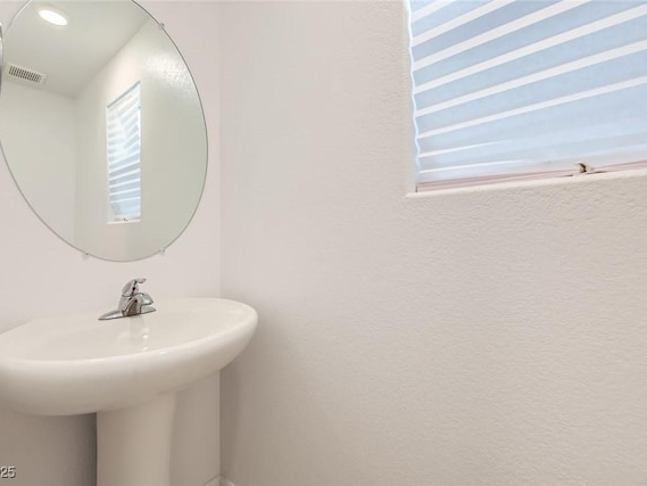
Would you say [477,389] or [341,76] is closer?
[477,389]

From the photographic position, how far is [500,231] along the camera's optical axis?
1.92ft

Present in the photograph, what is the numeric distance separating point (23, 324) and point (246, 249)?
0.61 m

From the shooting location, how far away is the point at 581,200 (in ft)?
1.69

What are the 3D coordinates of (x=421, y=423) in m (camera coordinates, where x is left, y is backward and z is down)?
(-0.21, -0.68, 0.40)

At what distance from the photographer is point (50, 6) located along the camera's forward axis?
0.83 m

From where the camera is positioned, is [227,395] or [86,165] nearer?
[86,165]

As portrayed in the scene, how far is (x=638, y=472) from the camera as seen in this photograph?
0.48 m

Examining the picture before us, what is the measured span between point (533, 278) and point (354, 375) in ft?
1.53

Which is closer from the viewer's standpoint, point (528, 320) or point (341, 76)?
point (528, 320)

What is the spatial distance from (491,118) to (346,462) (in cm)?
90

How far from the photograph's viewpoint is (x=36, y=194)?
0.80m

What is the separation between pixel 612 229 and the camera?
0.49 meters

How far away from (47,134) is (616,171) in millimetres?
1306

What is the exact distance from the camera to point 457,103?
2.36 feet

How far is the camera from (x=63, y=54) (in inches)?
33.9

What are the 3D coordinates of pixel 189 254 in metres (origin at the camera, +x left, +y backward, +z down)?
(0.49, -1.10, 0.04)

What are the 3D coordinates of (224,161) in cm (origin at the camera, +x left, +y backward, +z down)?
(38, -116, -31)

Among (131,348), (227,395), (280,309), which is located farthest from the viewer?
(227,395)

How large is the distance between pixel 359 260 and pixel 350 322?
16cm

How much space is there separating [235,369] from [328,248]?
0.61 meters

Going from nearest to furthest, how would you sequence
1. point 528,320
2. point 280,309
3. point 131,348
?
1. point 528,320
2. point 131,348
3. point 280,309

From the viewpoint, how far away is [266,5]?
1.01 metres
